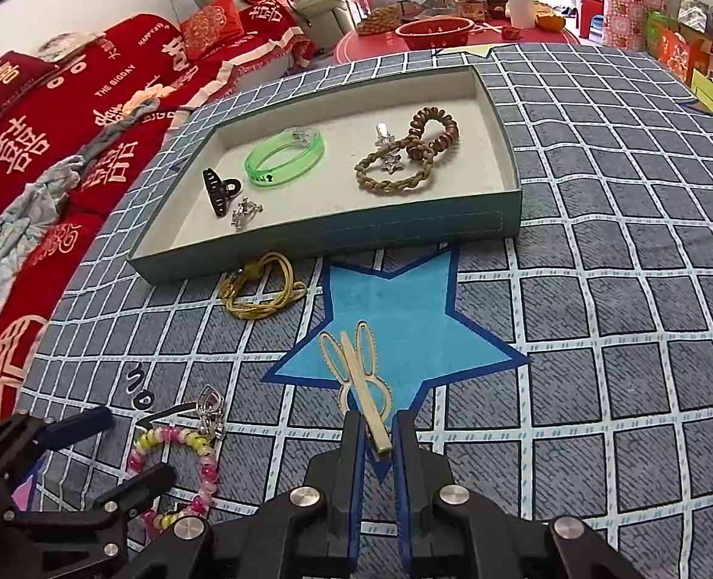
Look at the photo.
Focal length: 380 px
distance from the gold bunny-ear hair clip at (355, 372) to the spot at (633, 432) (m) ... 0.128
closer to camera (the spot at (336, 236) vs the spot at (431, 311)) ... spot at (431, 311)
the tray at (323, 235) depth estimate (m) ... 0.226
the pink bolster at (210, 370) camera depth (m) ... not in frame
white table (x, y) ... white table not found
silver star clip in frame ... yes
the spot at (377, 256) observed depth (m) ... 0.230
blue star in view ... yes
